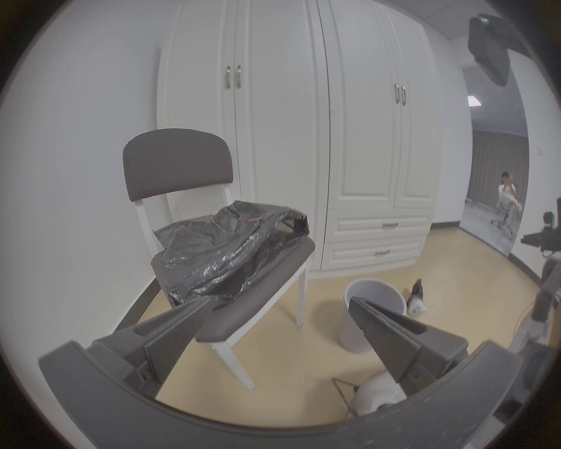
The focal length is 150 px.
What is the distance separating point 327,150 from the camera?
0.602m

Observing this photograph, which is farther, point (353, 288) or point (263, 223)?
point (353, 288)

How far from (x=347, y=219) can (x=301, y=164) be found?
35.7 centimetres

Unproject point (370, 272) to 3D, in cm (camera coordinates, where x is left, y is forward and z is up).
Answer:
(-59.7, 88.4, -31.1)

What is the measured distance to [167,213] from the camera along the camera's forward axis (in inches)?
27.74

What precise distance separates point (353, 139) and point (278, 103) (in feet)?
1.185

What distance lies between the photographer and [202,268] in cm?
19.0

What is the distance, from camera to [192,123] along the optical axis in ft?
1.742

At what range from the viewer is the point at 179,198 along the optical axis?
65.8cm

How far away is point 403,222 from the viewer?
746 mm

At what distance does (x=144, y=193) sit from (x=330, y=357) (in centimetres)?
84.7

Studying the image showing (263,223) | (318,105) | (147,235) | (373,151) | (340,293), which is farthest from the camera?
(340,293)

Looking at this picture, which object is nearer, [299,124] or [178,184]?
[178,184]

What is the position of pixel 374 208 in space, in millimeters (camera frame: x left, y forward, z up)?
(-493, 711, 85)

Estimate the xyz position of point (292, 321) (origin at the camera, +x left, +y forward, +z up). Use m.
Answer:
(-0.060, 0.627, -0.448)

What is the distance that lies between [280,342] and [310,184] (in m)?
0.697

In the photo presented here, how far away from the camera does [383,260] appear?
0.847 meters

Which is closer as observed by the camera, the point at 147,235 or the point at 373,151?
the point at 147,235

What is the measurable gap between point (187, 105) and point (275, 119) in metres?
0.408

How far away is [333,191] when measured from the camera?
67.6 cm

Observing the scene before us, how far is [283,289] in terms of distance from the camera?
13.68 inches

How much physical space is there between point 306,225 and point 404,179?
676mm

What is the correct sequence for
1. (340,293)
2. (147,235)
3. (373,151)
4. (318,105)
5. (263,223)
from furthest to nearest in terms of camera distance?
(340,293) → (373,151) → (318,105) → (147,235) → (263,223)
